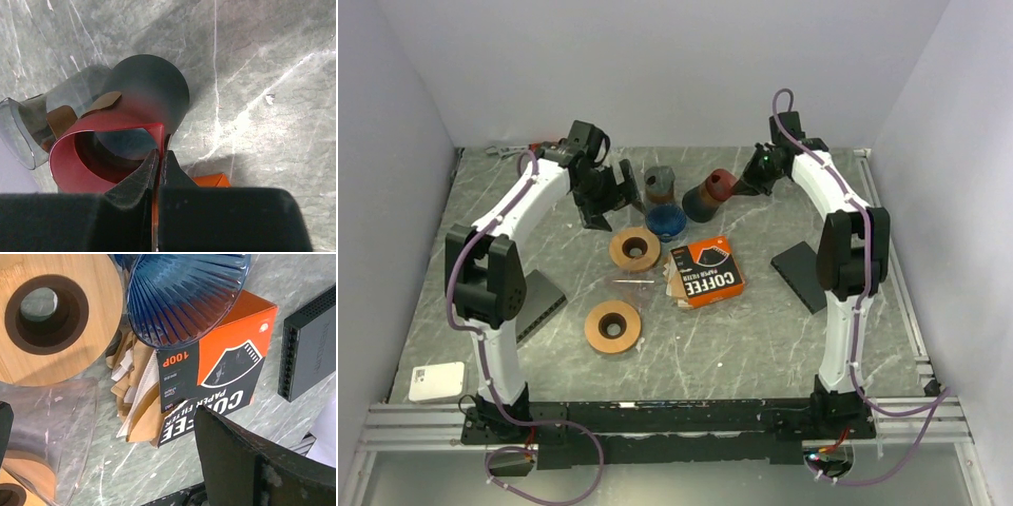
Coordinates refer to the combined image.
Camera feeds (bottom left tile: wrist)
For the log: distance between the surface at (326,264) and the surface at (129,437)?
324 mm.

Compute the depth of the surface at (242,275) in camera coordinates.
231 mm.

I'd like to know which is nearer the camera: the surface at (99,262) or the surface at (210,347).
The surface at (99,262).

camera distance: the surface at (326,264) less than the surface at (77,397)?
No.

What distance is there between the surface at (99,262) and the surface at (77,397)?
139 mm.

